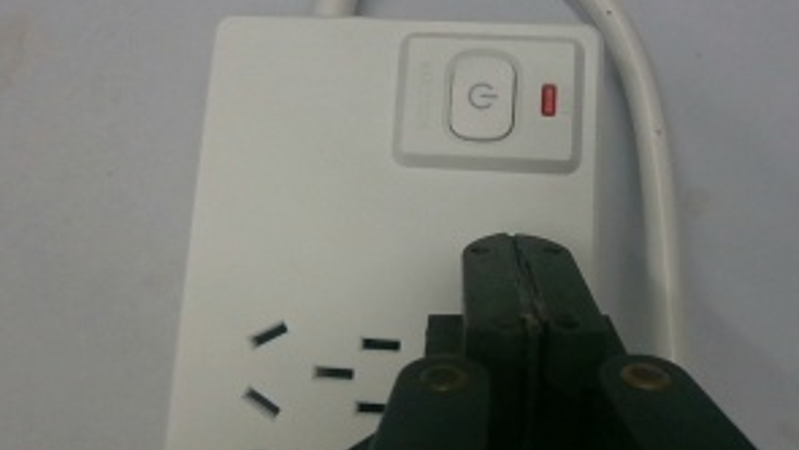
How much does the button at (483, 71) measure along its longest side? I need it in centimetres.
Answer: 1.8 centimetres
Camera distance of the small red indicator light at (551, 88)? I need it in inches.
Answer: 4.8 inches
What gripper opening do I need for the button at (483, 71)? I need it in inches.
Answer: 0.5 inches
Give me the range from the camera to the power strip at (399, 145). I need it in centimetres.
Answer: 12.2 centimetres
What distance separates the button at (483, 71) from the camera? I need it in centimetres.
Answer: 12.2 centimetres
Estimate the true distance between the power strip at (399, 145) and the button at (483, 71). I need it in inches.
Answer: 0.9 inches
